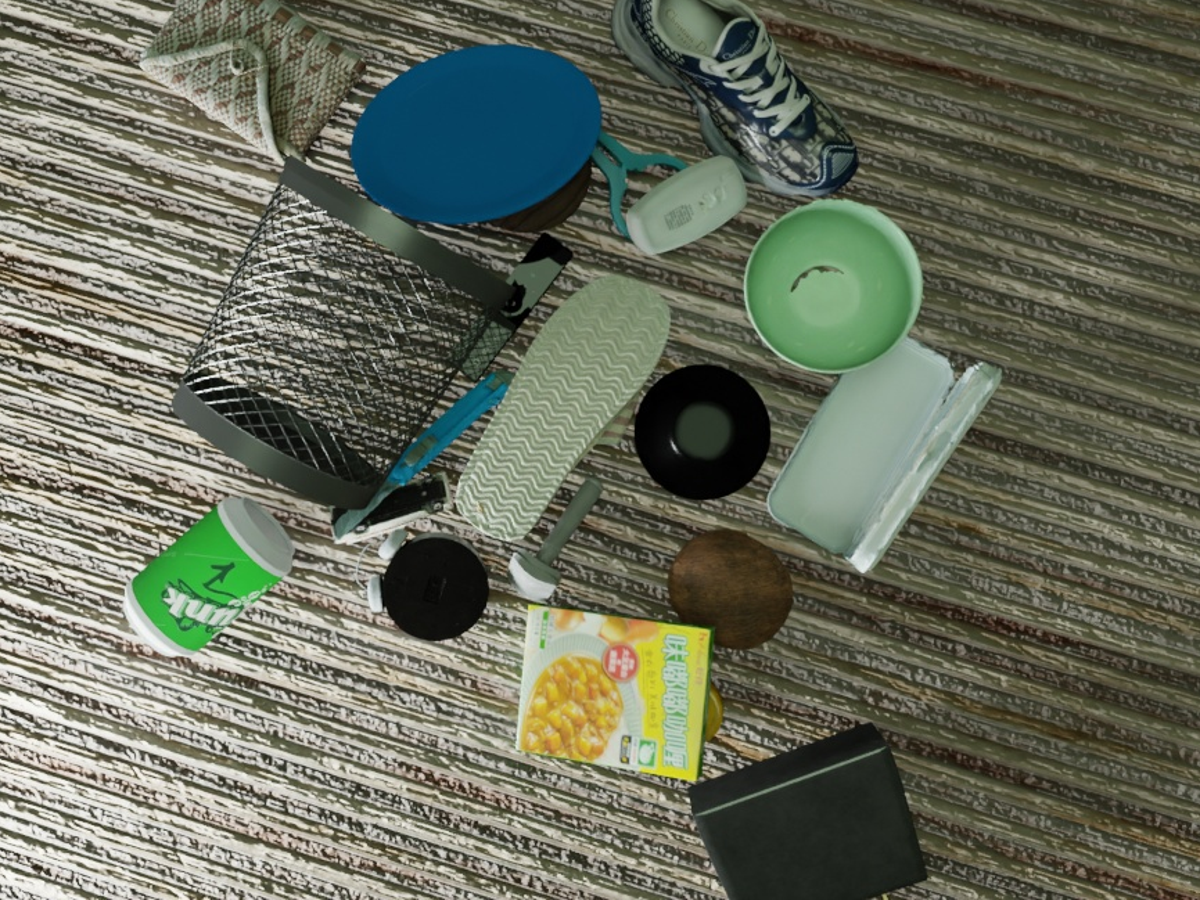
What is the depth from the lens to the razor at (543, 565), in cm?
113.4
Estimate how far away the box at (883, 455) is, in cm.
109.8
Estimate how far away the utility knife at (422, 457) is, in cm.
114.6
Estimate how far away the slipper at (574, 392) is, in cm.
114.1
